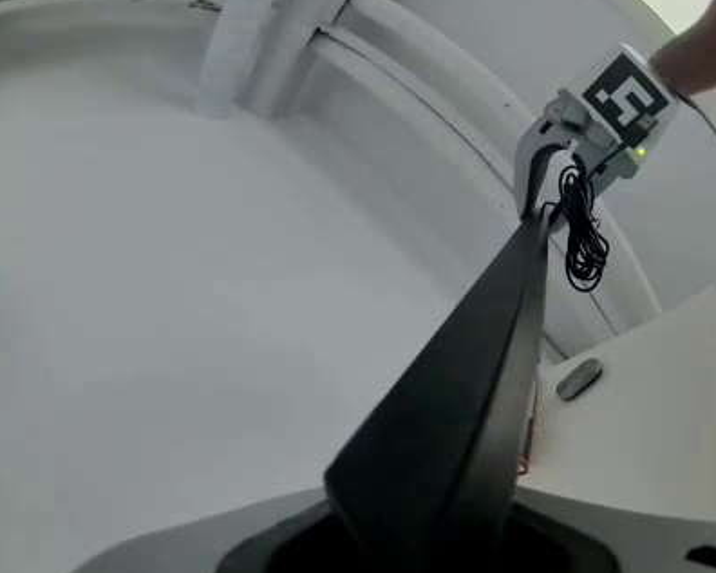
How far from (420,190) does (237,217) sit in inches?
27.62

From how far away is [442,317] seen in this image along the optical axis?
772mm

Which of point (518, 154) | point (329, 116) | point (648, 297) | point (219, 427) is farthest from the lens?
point (329, 116)

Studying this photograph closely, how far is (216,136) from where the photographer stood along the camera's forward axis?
2.522ft

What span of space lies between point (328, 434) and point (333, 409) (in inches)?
1.89

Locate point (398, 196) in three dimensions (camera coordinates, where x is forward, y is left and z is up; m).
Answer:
(1.087, -0.154, 0.365)

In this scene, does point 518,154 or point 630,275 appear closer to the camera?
point 518,154

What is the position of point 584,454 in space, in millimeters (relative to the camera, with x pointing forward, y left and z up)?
(281, -350, -251)

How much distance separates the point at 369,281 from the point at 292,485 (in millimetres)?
498

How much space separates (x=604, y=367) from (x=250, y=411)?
65.1 cm

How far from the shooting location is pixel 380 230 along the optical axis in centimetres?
87.4

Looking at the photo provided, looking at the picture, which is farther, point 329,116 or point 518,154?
point 329,116

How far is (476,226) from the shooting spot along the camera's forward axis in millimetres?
990

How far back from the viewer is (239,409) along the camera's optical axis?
1.277ft

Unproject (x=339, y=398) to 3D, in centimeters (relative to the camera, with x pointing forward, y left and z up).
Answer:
(47.8, 3.9, -20.5)

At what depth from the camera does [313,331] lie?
0.541 m

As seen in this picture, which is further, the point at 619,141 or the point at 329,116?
the point at 329,116

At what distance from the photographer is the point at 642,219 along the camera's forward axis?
0.540 m

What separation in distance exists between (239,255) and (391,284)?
383 mm

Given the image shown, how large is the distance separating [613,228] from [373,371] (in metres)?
0.765

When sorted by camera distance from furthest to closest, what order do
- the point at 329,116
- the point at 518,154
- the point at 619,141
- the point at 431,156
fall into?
the point at 329,116 → the point at 431,156 → the point at 518,154 → the point at 619,141

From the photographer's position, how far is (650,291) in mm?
559

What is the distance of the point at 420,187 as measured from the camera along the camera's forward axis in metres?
1.047
